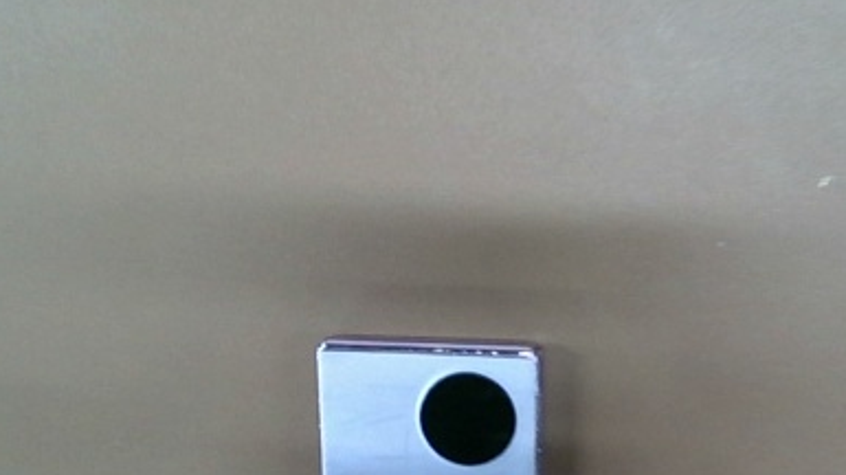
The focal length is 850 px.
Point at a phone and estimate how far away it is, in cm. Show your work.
Pixel: (431, 467)
Edge pixels: (321, 462), (539, 462)
Size in the image = 539 - 321 = 218 px
Actual size ≈ 7.3 cm
Distance = focal length × actual size / size in the image = 850 × 7.3 / 218 = 28.5 cm
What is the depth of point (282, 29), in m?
0.274
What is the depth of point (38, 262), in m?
0.300
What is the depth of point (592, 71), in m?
0.267
